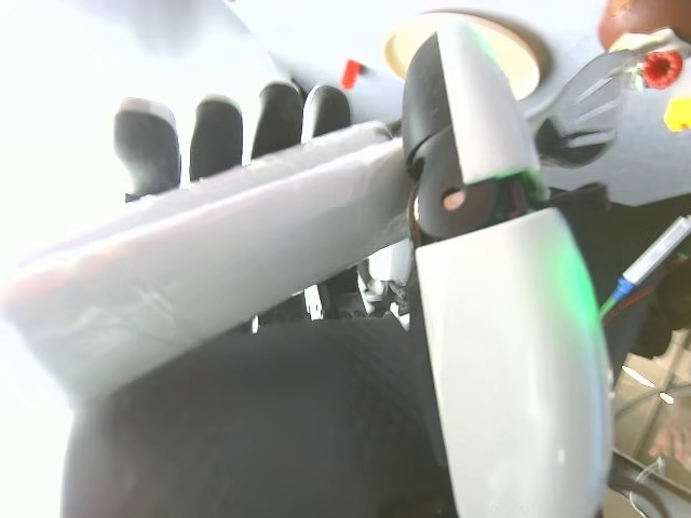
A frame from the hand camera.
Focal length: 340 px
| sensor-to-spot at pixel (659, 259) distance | 14.6 in |
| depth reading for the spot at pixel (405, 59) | 13.5 in |
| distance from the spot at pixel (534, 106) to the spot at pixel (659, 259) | 8.8 in |
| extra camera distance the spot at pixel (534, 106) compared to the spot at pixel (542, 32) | 4.6 in |
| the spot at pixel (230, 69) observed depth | 15.0 in |
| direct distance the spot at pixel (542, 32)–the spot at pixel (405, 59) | 5.2 in |
